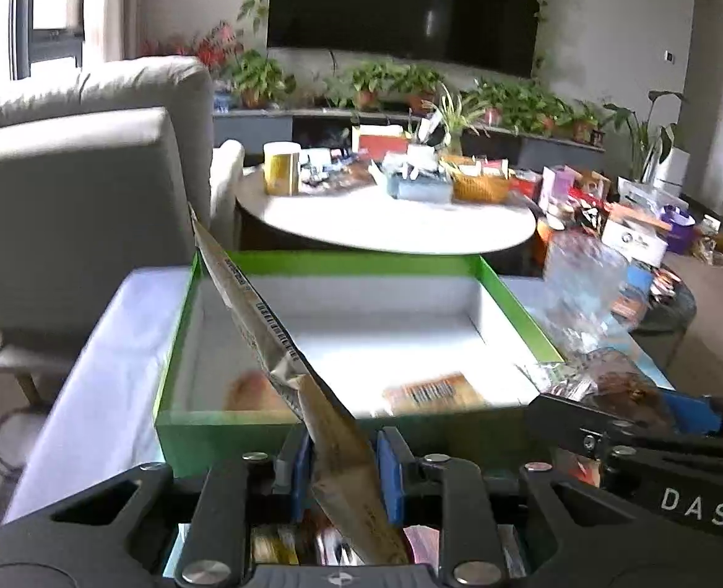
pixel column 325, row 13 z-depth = 2216 mm
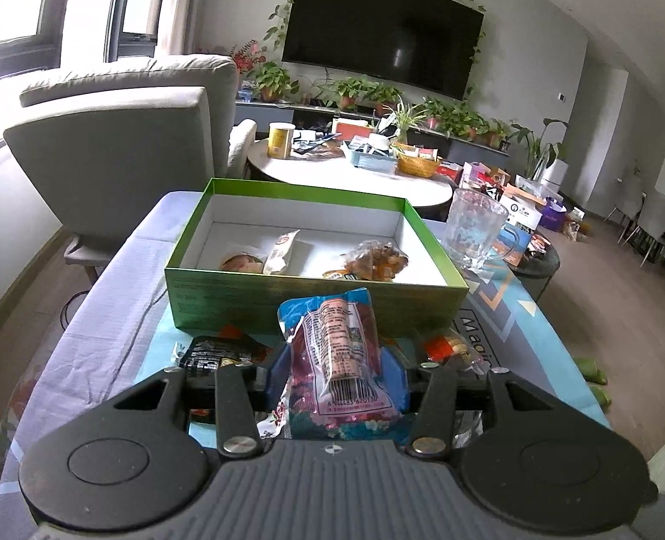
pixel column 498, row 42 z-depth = 2088 mm
